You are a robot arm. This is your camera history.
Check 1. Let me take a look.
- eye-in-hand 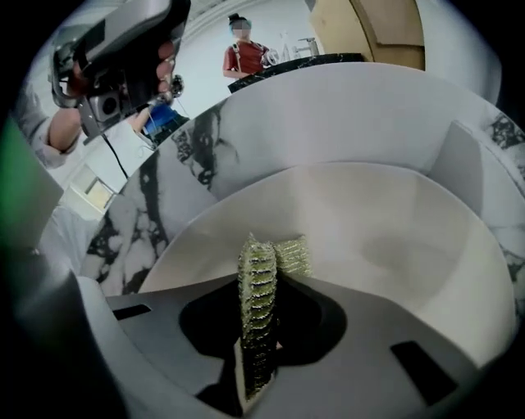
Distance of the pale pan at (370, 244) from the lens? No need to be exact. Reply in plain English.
The picture puts the pale pan at (370, 244) at a depth of 11 centimeters.
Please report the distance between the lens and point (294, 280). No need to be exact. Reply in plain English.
Point (294, 280) is at a depth of 8 centimeters.
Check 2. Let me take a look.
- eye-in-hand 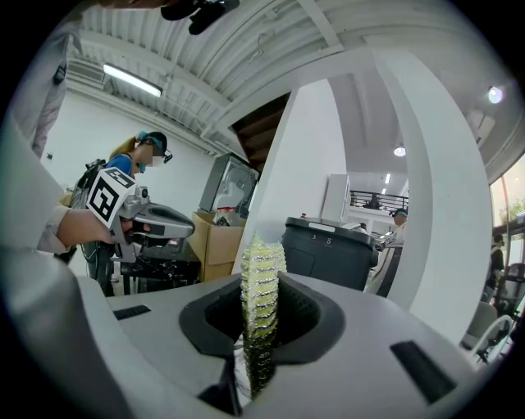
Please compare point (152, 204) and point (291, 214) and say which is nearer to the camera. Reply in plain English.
Between point (152, 204) and point (291, 214), the lens is nearest to point (152, 204).
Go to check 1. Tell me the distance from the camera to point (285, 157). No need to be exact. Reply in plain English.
Point (285, 157) lies at roughly 12 centimeters from the camera.
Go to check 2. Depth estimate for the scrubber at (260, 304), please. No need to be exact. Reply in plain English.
Seen from the camera, the scrubber at (260, 304) lies at a depth of 7 centimeters.
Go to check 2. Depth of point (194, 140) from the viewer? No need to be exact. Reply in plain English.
Point (194, 140) is at a depth of 263 centimeters.
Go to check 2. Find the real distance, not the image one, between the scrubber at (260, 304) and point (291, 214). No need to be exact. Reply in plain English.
Point (291, 214) lies at a distance from the scrubber at (260, 304) of about 113 centimeters.
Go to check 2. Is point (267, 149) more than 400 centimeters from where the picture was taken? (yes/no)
no
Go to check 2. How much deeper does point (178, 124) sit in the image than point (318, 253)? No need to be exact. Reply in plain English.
The front-to-back separation from point (318, 253) back to point (178, 124) is 176 centimeters.
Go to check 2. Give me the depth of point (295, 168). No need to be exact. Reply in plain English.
The scene depth at point (295, 168) is 110 centimeters.
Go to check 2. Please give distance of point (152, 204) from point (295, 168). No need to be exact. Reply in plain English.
Point (295, 168) lies at a distance from point (152, 204) of about 110 centimeters.
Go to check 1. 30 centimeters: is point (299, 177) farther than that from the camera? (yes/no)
no
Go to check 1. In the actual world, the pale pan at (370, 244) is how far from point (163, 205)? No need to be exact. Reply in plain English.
The segment joining the pale pan at (370, 244) and point (163, 205) has a length of 22 centimeters.
